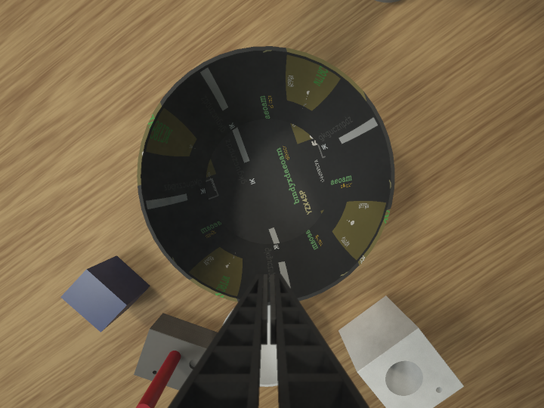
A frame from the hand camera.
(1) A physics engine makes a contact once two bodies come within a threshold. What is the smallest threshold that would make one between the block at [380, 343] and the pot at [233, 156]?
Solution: about 106 millimeters
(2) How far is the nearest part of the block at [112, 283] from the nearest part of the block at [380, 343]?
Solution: about 252 millimeters
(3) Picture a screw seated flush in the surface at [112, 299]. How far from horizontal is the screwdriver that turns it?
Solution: about 89 deg
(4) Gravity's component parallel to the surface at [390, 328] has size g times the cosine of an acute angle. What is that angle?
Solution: about 0 deg
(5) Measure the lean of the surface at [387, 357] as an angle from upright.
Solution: about 90 deg
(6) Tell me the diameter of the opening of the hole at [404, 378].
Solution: about 38 millimeters
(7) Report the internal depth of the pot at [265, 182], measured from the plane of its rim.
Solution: about 97 millimeters
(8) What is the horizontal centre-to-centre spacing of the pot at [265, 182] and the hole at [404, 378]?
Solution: about 244 millimeters
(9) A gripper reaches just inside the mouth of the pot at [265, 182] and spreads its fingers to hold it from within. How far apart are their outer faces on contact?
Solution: about 201 millimeters
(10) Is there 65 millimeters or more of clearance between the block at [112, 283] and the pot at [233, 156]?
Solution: yes
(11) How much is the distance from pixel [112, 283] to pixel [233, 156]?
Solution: about 199 millimeters
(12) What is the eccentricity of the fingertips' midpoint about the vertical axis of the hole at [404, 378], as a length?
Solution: about 201 millimeters
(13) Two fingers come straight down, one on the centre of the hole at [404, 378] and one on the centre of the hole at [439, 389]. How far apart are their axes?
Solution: about 38 millimeters
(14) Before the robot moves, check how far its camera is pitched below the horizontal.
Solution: about 85 deg
